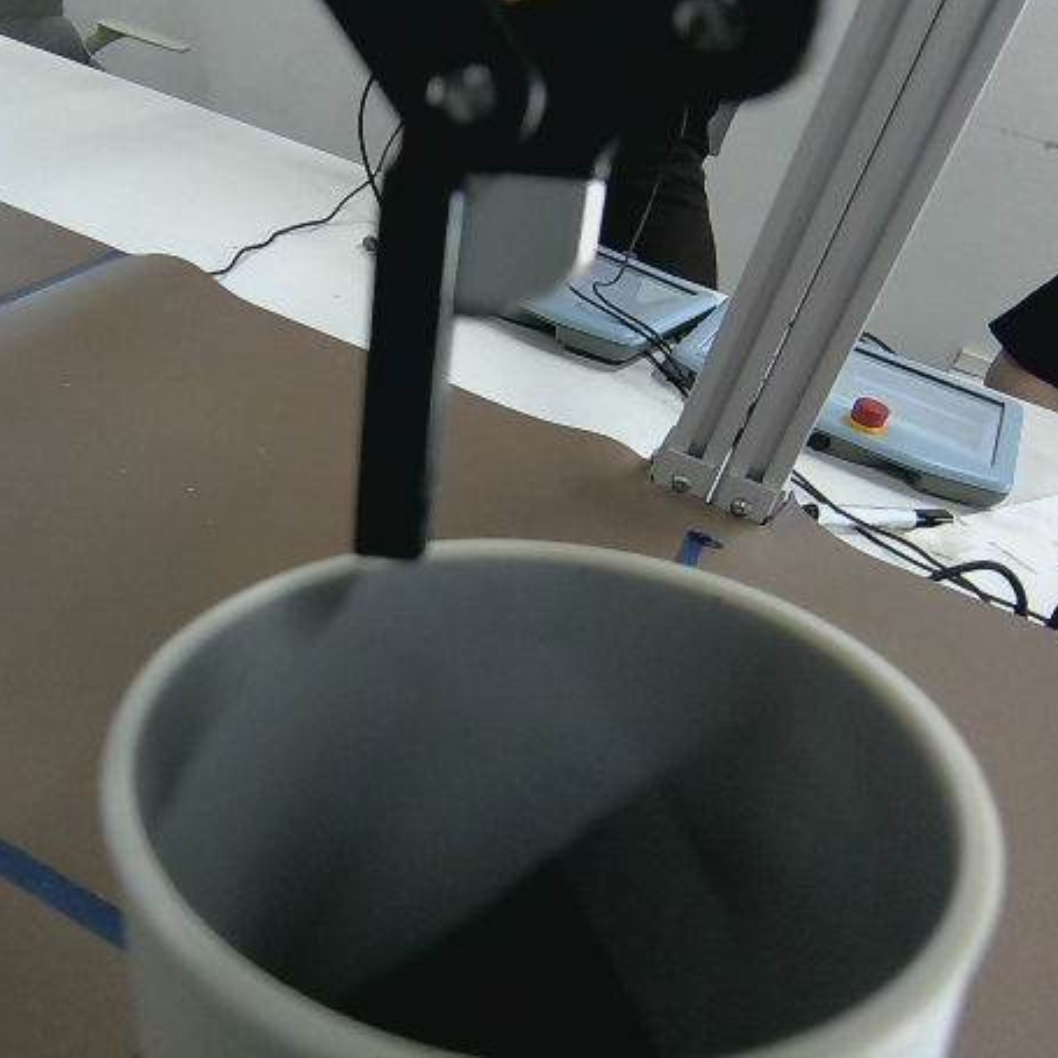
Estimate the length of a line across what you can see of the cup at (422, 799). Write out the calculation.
Actual size ≈ 8.4 cm
Endpoints: (103, 799), (989, 799)
Size in pixels = 989 − 103 = 886 px
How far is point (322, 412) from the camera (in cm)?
58.4
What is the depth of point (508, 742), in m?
0.146
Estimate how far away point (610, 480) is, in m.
0.584
